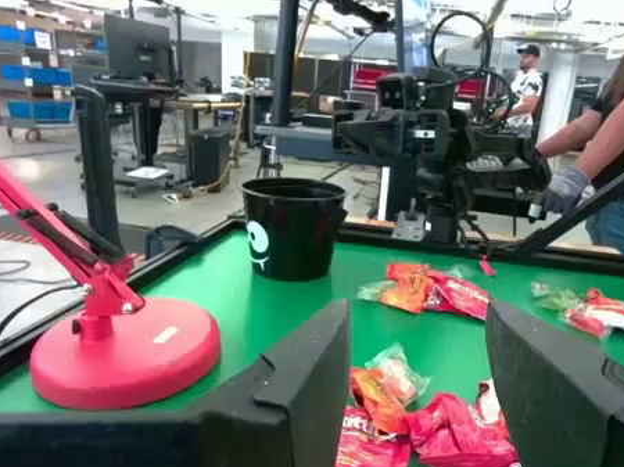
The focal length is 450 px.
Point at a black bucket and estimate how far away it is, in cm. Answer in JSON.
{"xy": [297, 215], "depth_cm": 56.1}
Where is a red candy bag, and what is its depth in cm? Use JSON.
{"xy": [373, 456], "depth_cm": 31.0}
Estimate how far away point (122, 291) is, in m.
0.36
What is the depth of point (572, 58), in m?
4.49
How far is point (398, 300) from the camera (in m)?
0.55
